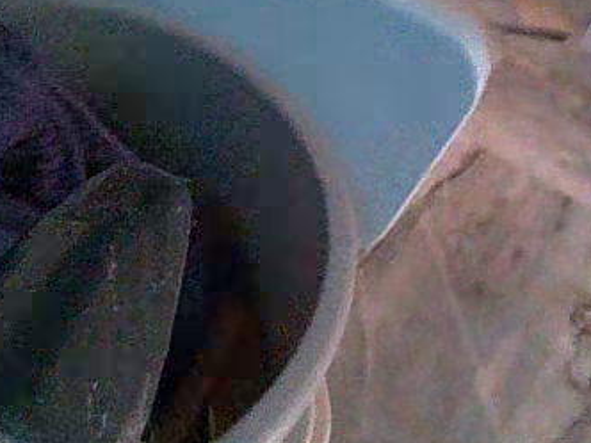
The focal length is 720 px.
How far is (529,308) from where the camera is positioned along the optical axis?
109.6 centimetres

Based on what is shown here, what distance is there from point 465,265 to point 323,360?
867 mm

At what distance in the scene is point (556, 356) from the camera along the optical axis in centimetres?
104.9

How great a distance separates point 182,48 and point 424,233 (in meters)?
0.777

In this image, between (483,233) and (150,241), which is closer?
(150,241)

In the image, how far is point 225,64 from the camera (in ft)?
1.363

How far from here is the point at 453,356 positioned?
1017 mm

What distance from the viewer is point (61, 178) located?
0.272 metres

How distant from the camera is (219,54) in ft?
1.368

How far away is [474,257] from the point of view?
1.136 metres

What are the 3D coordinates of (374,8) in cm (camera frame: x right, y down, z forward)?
(4.4, -12.0, 39.5)

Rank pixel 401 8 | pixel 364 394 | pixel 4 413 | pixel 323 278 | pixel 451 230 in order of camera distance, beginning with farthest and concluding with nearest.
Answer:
pixel 451 230 → pixel 364 394 → pixel 401 8 → pixel 323 278 → pixel 4 413

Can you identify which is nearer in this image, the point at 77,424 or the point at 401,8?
the point at 77,424

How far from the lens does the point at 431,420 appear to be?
95.0 cm

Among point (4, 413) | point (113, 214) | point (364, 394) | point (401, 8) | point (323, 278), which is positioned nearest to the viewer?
point (4, 413)

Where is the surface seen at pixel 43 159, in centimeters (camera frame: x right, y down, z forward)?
(-8.7, -2.2, 26.3)

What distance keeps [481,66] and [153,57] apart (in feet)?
0.637

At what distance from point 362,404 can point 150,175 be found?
0.885 m

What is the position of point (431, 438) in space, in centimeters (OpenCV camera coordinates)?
(17.4, 27.2, 93.5)

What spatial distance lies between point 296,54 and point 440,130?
0.098 metres

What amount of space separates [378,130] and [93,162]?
200 mm

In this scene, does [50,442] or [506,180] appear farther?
[506,180]

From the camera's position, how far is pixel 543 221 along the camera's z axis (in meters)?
1.224
